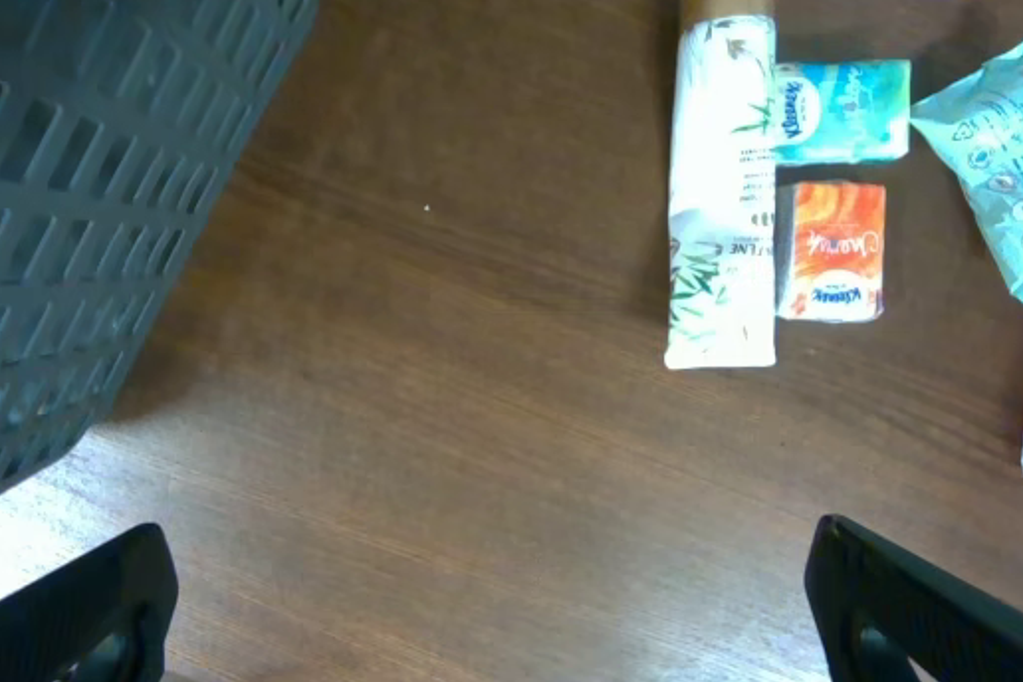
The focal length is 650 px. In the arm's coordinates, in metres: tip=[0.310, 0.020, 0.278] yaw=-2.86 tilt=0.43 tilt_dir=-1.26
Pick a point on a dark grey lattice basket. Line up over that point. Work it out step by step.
Dark grey lattice basket: at (68, 88)
Spot straight below the gripper: (501, 372)
Gap right in the picture ≈ -0.135 m
Gap up in the picture ≈ 0.105 m
Picture right, in the arm's axes = (cos(yaw), sin(yaw)) = (cos(-2.86), sin(-2.86)) = (-0.961, -0.278)
Picture up, in the arm's axes = (-sin(yaw), cos(yaw)) = (0.278, -0.961)
Move = gap right · picture right + gap up · picture up = -0.135 · (-0.961, -0.278) + 0.105 · (0.278, -0.961) = (0.159, -0.063) m
Goal = tip + move = (0.310, 0.020) + (0.159, -0.063) = (0.469, -0.043) m
Length of the move = √(0.159² + (-0.063)²) = 0.171 m
Lined up before the move (within 0.02 m)? 0.171 ≥ 0.02, so no
